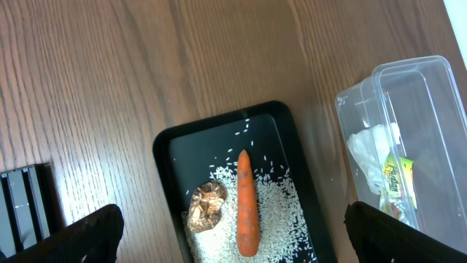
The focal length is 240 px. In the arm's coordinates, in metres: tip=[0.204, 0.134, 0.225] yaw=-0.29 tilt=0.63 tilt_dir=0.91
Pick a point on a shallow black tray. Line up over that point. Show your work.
Shallow black tray: at (192, 145)
Going straight down, the gripper lands at: (190, 178)
Gap right in the image ~ 0.002 m
Gap up in the image ~ 0.043 m
Image right, in the arm's axes = (cos(yaw), sin(yaw)) = (cos(-0.29), sin(-0.29)) = (0.958, -0.286)
Image up, in the arm's axes = (-sin(yaw), cos(yaw)) = (0.286, 0.958)
Move = gap right * image right + gap up * image up = 0.002 * (0.958, -0.286) + 0.043 * (0.286, 0.958) = (0.014, 0.041) m
New position = tip + move = (0.204, 0.134) + (0.014, 0.041) = (0.218, 0.175) m
Distance to move = sqrt(0.014**2 + 0.041**2) = 0.043 m
Lined up already (within 0.02 m)? 0.043 >= 0.02, so no
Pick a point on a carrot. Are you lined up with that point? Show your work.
Carrot: at (246, 218)
Going straight down, the gripper lands at: (190, 178)
Gap right in the image ~ 0.072 m
Gap up in the image ~ -0.050 m
Image right, in the arm's axes = (cos(yaw), sin(yaw)) = (cos(-0.29), sin(-0.29)) = (0.958, -0.286)
Image up, in the arm's axes = (-sin(yaw), cos(yaw)) = (0.286, 0.958)
Move = gap right * image right + gap up * image up = 0.072 * (0.958, -0.286) + (-0.050) * (0.286, 0.958) = (0.055, -0.068) m
New position = tip + move = (0.204, 0.134) + (0.055, -0.068) = (0.259, 0.066) m
Distance to move = sqrt(0.055**2 + (-0.068)**2) = 0.087 m
Lined up (within 0.02 m)? 0.087 >= 0.02, so no
